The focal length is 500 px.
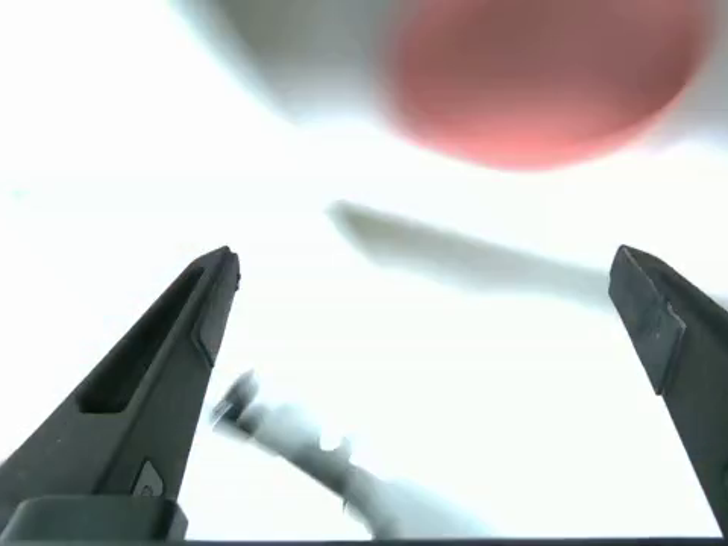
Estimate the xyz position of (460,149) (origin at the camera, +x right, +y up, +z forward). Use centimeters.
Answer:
(5.9, 7.5, 29.8)

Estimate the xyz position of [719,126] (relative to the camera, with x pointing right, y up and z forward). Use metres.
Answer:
(0.183, 0.075, 0.244)

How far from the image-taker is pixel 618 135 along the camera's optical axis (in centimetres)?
26.3

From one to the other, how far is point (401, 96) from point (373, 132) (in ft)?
0.092

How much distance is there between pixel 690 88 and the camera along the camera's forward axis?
0.828ft

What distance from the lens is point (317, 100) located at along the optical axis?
320mm

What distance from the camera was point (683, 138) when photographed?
0.819ft

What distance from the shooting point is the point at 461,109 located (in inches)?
11.26

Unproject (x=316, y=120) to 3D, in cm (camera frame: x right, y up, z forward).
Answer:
(-3.0, 9.8, 32.4)

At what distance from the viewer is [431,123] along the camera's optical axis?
0.295 meters

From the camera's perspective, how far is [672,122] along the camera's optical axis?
0.252m

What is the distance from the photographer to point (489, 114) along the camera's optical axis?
282mm

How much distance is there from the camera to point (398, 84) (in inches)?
11.68
